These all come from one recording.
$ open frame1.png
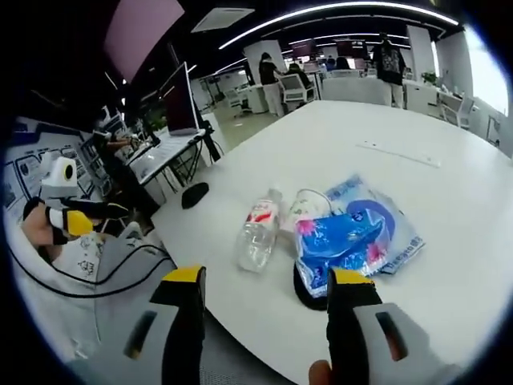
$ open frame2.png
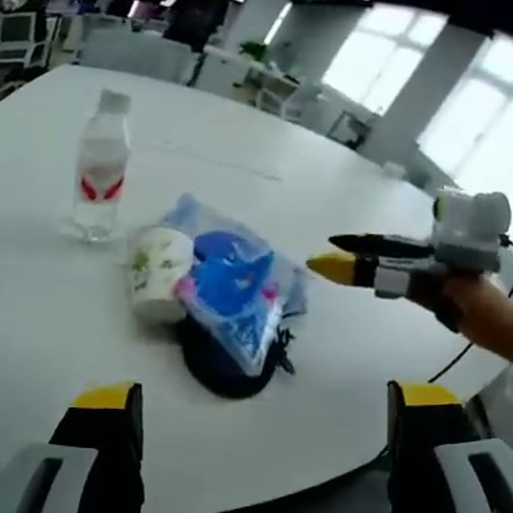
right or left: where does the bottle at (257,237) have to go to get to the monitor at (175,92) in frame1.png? left
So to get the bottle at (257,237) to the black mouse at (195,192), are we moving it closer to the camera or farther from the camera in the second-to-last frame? farther
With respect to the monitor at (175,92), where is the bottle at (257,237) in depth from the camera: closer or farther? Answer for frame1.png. closer
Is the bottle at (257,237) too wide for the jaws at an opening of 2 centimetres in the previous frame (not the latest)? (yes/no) yes
